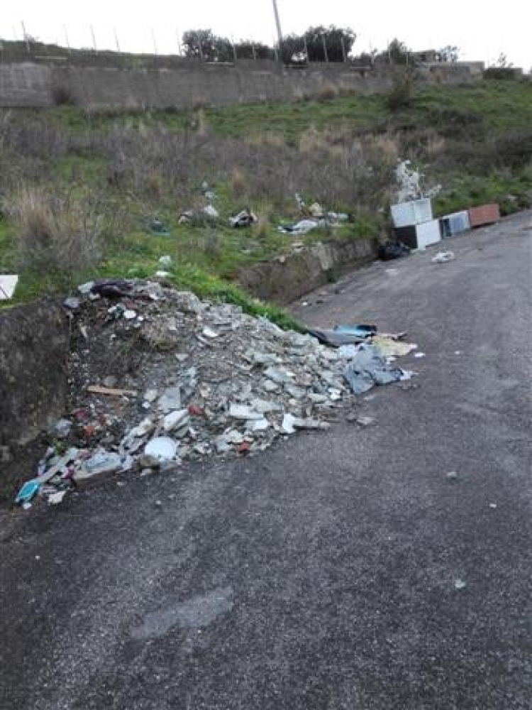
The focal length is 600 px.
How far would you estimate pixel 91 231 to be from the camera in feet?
20.9

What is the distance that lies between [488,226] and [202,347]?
39.3 feet

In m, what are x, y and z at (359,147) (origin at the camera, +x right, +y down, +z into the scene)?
(2.69, -5.98, 17.31)

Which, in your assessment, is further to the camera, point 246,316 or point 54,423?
point 246,316

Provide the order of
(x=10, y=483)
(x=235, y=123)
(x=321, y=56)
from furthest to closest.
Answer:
1. (x=321, y=56)
2. (x=235, y=123)
3. (x=10, y=483)

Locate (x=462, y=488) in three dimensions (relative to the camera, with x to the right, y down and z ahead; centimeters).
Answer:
(122, 83, 373)

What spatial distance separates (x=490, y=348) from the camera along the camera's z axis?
6.13 m

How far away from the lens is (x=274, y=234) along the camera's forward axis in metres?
10.8

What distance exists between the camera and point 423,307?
825 centimetres

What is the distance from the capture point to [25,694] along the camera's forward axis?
8.56ft

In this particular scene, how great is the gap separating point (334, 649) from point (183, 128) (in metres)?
17.8

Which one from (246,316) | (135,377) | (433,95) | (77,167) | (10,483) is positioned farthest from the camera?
(433,95)

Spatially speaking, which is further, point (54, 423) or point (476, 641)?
point (54, 423)

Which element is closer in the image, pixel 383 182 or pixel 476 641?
pixel 476 641

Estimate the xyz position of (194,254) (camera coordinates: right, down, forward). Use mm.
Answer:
(-1036, -1444, 8648)

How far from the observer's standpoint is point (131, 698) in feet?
8.25

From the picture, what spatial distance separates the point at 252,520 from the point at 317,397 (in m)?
1.73

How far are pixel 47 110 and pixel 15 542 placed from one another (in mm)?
16869

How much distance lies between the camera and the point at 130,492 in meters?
4.18

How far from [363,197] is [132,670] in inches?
494

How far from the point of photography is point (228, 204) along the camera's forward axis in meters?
11.6

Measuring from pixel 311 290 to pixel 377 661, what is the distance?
8.38 meters

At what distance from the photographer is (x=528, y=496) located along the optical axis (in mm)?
3494
